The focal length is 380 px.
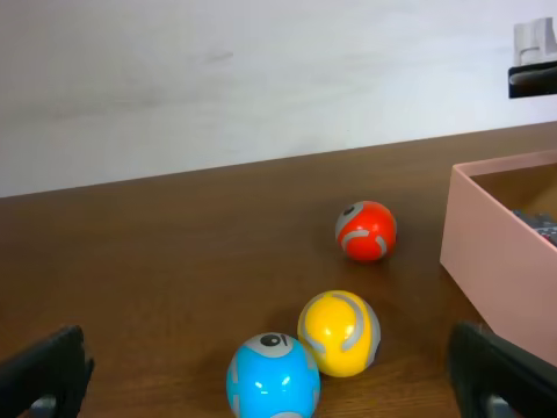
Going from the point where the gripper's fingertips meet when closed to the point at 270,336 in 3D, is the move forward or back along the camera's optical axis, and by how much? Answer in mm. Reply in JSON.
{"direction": "forward", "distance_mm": 145}

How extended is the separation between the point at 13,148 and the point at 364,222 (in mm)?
564

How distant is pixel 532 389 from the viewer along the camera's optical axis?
6.7cm

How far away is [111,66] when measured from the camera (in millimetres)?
539

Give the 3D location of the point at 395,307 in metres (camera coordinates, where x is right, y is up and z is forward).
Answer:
(0.099, -0.084, 0.322)

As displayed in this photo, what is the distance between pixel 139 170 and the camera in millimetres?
616

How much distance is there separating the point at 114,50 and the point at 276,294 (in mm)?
422

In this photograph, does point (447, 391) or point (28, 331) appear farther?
point (28, 331)

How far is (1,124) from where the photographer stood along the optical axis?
0.57 metres

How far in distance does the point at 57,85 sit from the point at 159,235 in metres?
0.29

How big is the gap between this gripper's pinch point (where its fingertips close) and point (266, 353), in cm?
14.1

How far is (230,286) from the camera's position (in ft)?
1.22

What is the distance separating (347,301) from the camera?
0.26m

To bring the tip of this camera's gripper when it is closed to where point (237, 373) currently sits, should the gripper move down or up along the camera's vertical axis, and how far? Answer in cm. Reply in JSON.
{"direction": "down", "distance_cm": 6.6}

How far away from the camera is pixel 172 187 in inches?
22.77

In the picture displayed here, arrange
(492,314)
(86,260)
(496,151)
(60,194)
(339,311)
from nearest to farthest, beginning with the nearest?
(339,311), (492,314), (86,260), (496,151), (60,194)

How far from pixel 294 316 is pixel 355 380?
7.8 cm

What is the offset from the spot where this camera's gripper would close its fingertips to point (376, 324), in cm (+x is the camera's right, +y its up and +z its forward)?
(7.0, -4.6, 16.5)

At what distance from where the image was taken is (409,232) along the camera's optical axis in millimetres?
409

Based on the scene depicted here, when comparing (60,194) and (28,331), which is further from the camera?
(60,194)

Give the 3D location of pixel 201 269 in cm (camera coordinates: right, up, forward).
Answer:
(-8.2, -6.5, 39.8)

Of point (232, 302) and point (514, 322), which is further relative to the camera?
point (232, 302)

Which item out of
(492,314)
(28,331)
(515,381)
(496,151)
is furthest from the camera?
(496,151)

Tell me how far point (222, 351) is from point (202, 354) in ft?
0.05

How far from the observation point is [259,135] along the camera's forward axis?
602mm

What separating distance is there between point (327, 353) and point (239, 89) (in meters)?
0.43

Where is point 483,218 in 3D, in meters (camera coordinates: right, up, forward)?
(0.149, -0.007, 0.276)
